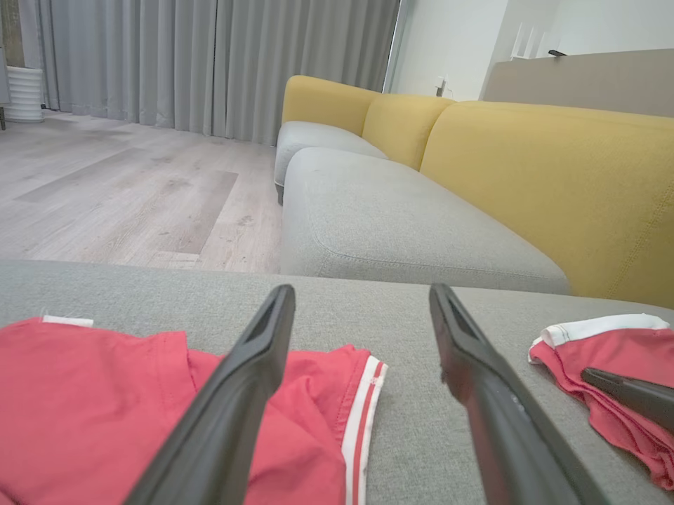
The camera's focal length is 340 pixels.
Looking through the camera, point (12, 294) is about 0.29 m away.
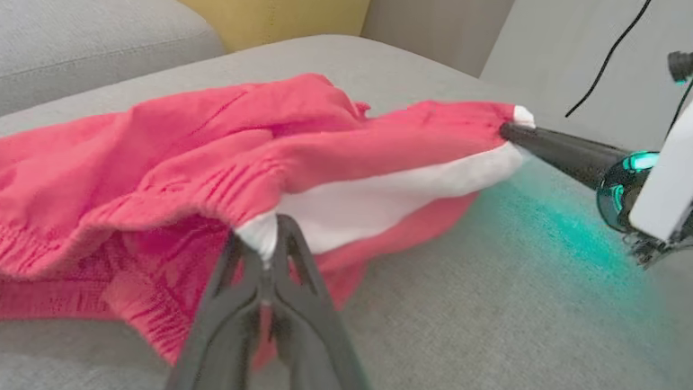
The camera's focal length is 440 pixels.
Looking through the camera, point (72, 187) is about 0.15 m away.
